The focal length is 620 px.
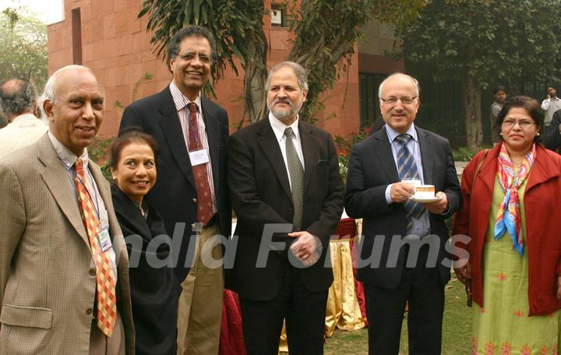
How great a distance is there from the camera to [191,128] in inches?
135

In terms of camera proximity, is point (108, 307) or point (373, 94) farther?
point (373, 94)

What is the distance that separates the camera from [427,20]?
2014cm

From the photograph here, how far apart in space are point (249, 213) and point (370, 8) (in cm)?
610

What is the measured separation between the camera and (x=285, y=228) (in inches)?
130

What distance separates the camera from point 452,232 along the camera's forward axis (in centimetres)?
382

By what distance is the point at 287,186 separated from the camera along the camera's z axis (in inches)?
133

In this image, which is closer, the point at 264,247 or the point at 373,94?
the point at 264,247

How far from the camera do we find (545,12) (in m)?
20.3

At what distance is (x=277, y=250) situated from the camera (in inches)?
130

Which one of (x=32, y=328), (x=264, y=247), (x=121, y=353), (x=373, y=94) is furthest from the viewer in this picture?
(x=373, y=94)

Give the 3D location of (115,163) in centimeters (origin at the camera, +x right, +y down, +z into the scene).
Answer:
(-80, -7, 304)

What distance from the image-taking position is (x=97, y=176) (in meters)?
2.60

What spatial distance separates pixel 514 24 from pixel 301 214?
1824cm

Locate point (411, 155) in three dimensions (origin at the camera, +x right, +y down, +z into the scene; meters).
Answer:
(0.75, -0.13, 3.60)

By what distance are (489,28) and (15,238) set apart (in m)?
19.0

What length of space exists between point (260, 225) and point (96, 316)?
1.10 metres

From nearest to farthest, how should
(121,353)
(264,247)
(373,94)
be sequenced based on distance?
(121,353), (264,247), (373,94)

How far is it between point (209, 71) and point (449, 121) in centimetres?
2221

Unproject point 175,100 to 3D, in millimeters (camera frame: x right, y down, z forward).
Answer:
(-578, -424, 3439)

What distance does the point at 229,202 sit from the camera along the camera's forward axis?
139 inches

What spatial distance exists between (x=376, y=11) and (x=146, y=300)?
7292 millimetres

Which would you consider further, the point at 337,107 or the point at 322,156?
the point at 337,107
